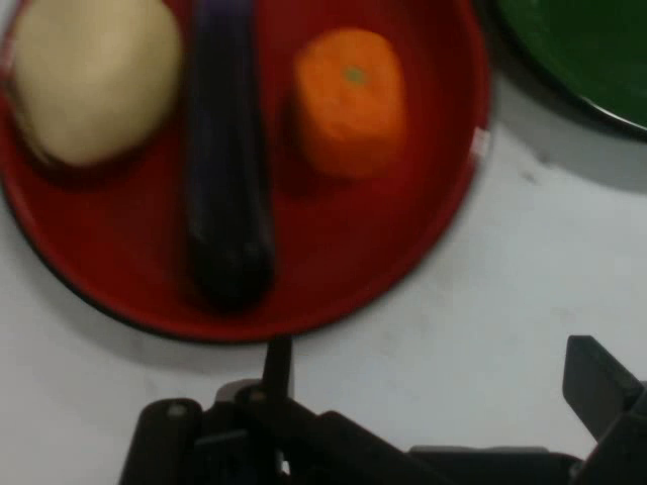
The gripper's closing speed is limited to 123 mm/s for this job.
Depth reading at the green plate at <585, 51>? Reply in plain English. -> The depth is 12.3 inches.
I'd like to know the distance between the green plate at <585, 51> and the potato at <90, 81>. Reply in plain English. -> I get 9.5 inches.
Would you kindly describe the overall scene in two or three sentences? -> A red plate on a white surface holds a pale rounded item, a long dark purple item that looks like an eggplant, and a chunky orange item. Part of a green plate shows at the upper right. Black gripper parts are visible along the bottom of the view.
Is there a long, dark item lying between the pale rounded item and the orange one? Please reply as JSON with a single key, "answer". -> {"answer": "yes"}
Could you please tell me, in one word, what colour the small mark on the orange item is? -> Green
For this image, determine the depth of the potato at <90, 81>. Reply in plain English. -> About 10.8 inches.
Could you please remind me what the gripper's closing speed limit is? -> 123 mm/s
